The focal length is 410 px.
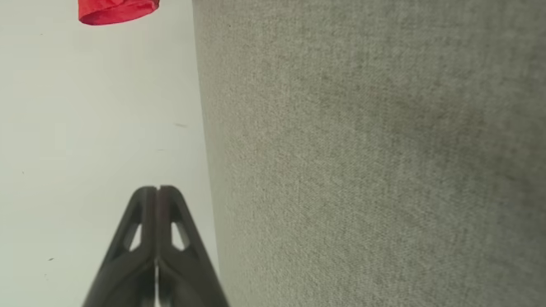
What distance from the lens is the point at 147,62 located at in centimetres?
50.0

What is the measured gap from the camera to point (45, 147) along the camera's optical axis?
1.615ft

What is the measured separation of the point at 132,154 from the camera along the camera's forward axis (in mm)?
545

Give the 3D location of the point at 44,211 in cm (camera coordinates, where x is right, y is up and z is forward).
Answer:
(-32.6, -8.5, 52.9)

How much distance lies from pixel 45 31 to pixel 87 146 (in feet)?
0.523

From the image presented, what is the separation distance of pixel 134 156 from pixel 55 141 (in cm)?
11.1

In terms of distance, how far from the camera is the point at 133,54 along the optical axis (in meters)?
0.490

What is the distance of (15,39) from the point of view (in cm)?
42.6

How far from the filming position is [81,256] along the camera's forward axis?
58.1cm

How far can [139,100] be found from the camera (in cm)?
51.7

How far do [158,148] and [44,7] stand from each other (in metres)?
0.235

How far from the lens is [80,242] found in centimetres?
57.0

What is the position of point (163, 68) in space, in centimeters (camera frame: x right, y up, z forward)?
(-14.0, 11.0, 51.2)

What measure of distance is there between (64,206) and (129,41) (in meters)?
0.256

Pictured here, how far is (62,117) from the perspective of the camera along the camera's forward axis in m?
0.486

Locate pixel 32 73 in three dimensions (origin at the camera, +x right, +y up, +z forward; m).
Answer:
(-0.293, 0.101, 0.450)
